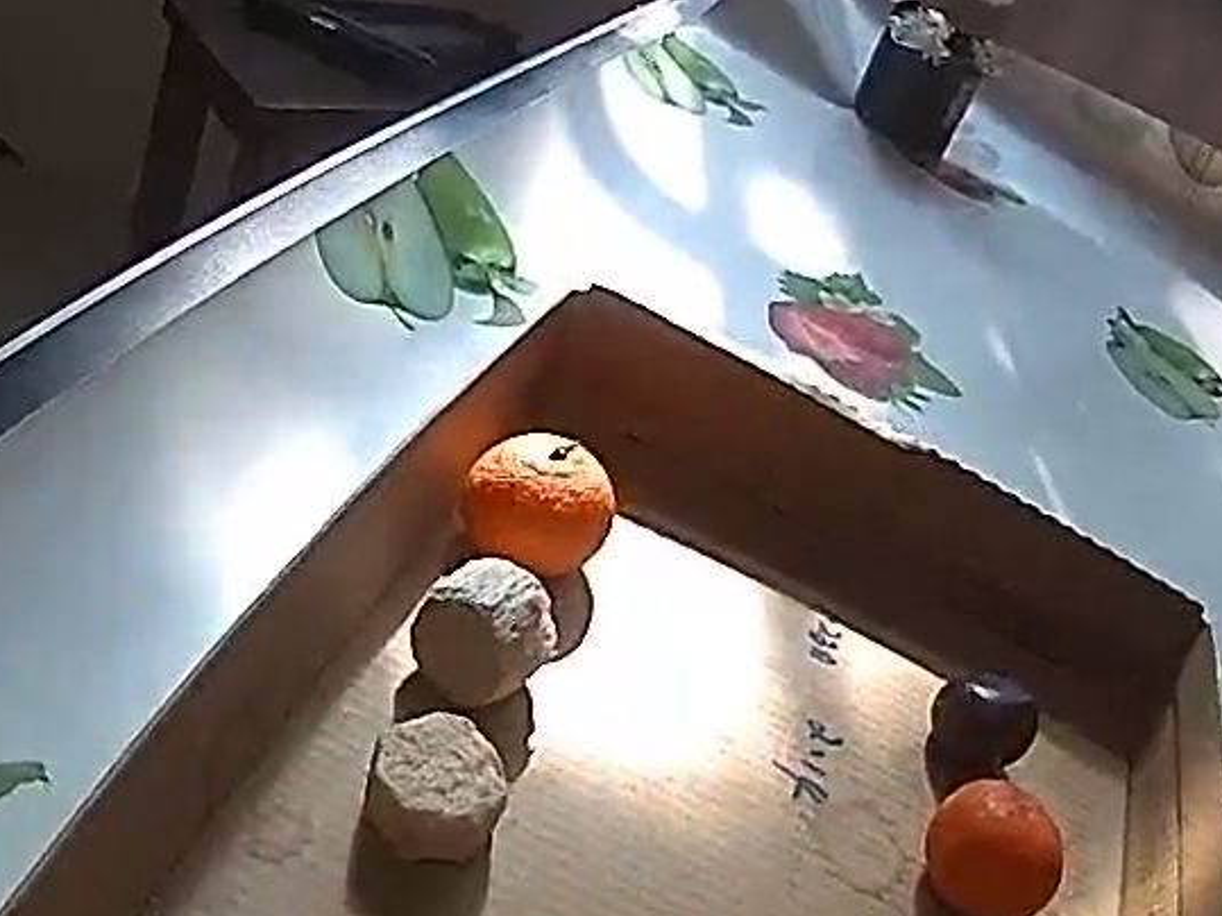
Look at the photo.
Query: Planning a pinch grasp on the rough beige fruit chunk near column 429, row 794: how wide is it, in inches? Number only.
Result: 1.0
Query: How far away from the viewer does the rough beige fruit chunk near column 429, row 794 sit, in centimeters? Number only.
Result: 25.8
